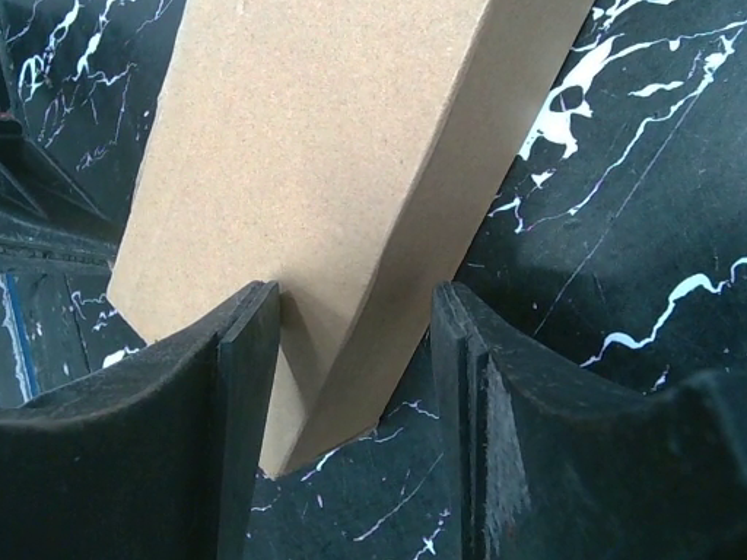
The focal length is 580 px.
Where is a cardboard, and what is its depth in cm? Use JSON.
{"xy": [380, 25], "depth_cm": 13.3}
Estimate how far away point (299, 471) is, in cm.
21.7
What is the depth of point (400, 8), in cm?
13.0
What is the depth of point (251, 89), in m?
0.16
